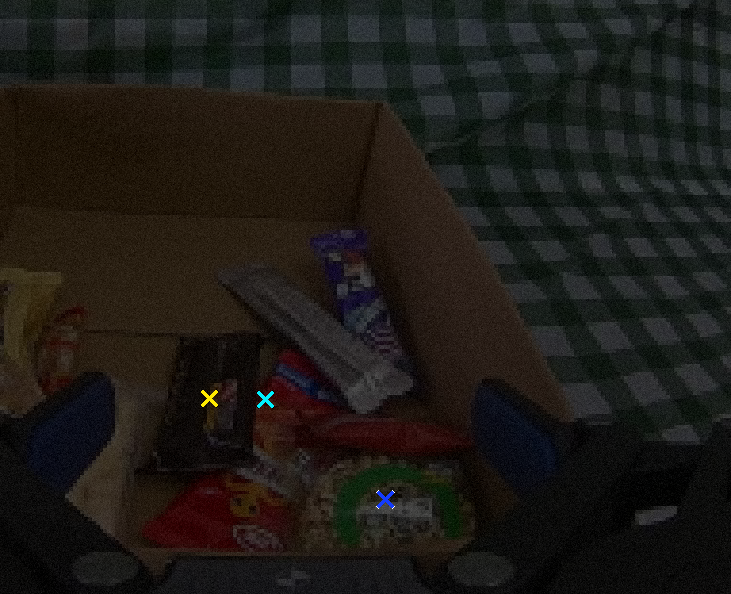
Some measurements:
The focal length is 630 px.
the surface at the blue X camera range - 26.4 cm
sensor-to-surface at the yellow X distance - 30.3 cm
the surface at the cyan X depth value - 32.0 cm
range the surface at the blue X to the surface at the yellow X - 10.1 cm
